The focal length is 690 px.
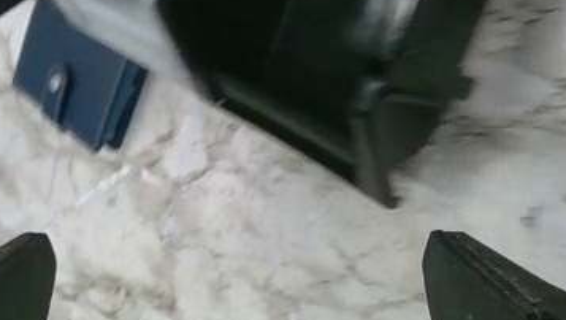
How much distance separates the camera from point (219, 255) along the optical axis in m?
0.383

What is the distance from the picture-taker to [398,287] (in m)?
0.315

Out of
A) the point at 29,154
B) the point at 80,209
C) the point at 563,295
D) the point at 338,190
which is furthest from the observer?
the point at 29,154

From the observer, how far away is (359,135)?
24.6 cm

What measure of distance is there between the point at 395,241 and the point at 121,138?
0.197 meters

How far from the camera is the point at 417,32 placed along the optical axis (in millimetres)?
237

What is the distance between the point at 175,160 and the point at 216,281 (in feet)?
0.246

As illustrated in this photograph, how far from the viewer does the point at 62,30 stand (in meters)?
0.439

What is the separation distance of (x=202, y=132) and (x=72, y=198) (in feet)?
0.427

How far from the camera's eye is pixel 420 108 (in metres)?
0.269

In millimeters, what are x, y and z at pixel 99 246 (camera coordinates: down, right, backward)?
(57, -121, -448)

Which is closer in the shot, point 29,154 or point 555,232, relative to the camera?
point 555,232

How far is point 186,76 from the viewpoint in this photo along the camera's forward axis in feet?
1.072

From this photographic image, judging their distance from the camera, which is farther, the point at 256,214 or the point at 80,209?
the point at 80,209

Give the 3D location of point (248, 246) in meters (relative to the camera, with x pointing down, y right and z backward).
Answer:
(0.046, -0.019, -0.370)

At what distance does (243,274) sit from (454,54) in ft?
0.551

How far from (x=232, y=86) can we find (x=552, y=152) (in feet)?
0.469

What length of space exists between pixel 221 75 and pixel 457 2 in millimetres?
119

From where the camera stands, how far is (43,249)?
13.9cm

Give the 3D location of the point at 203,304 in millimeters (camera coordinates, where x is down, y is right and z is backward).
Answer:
(82, -45, -390)

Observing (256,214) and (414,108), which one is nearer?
(414,108)

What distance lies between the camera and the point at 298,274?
349 mm

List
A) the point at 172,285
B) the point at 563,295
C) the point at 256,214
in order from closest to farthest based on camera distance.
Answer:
the point at 563,295 → the point at 256,214 → the point at 172,285
